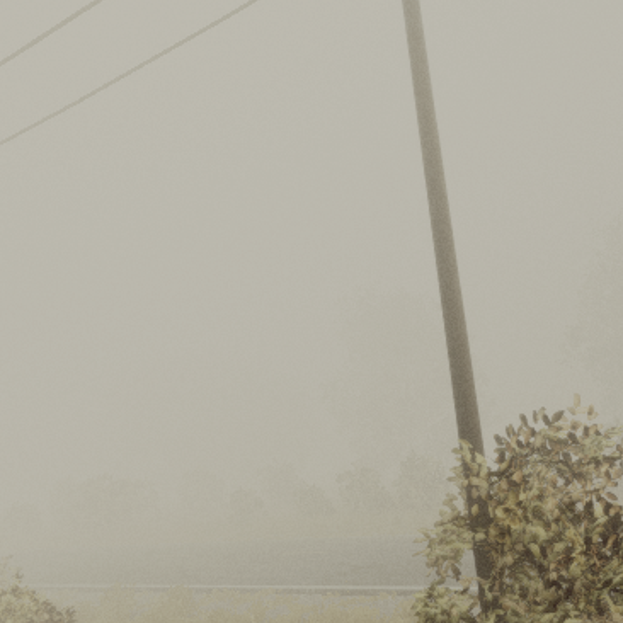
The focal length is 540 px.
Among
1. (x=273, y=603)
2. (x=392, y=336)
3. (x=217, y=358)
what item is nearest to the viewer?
(x=273, y=603)

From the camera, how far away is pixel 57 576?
20393 millimetres

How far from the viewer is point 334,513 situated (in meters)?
28.6

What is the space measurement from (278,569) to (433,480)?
477 inches

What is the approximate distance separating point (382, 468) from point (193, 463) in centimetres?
2841

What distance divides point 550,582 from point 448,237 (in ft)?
12.7

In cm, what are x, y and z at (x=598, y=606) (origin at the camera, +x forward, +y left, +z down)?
(475, -277, 287)

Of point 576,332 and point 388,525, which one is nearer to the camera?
point 388,525

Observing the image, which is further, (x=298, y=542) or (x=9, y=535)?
(x=9, y=535)

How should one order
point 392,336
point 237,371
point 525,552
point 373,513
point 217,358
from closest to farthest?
point 525,552, point 373,513, point 392,336, point 237,371, point 217,358

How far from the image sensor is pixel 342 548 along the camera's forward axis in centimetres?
1790

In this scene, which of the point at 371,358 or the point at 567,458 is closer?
the point at 567,458

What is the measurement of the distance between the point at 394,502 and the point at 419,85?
2413 cm
